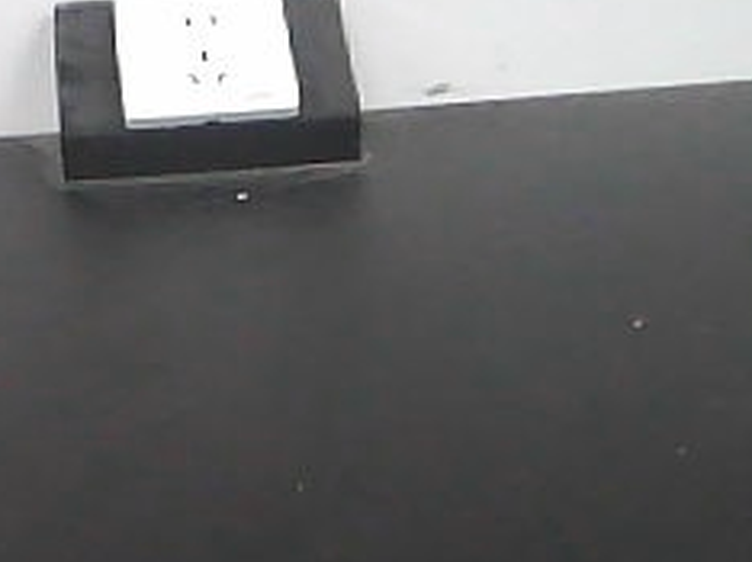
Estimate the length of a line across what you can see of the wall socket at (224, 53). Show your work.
Physical span ~ 8.4 cm
Endpoints: (120, 61), (290, 48)
Apparent span = sqrt((290 - 120)**2 + (61 - 48)**2) = 170 px
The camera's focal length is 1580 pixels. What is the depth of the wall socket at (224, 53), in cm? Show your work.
Depth = focal length * physical span / apparent span = 1580 * 8.4 / 170 = 78.1 cm
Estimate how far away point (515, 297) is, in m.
0.603
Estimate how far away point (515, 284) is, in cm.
61.6
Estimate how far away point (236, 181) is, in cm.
74.6
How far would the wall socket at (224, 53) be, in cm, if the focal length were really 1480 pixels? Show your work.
Depth = focal length * physical span / apparent span = 1480 * 8.4 / 170 = 73.1 cm
